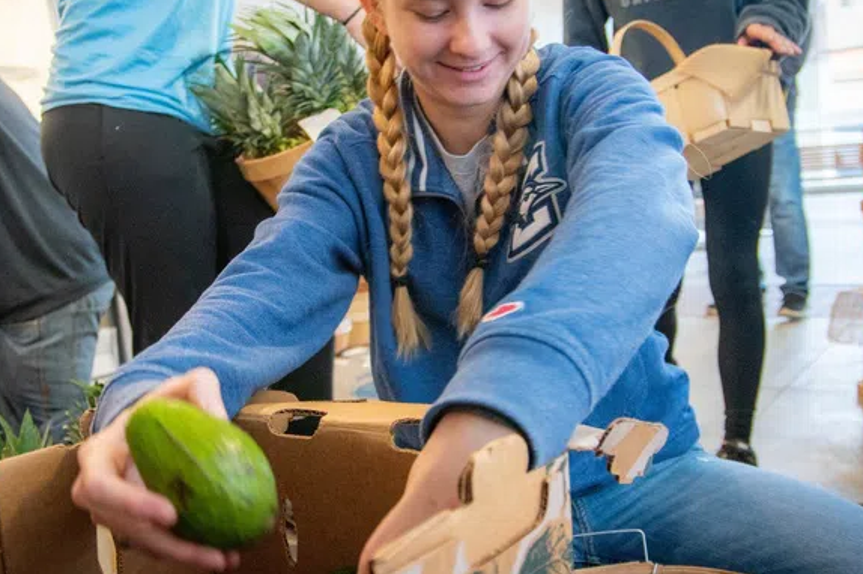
<question>Checking: how far is the green avocado at [203, 472] from my camera right now, in inches?</question>
<answer>28 inches</answer>
<question>Checking: how far is the point at [179, 513] from my camera right now, in inches?</question>
<answer>28 inches</answer>
<question>I want to know how far the point at [513, 132] is from the camera. In inches, please.</question>
<answer>39 inches</answer>
<question>Depth estimate for the point at [166, 254], please. In inches, please.</question>
<answer>52 inches</answer>
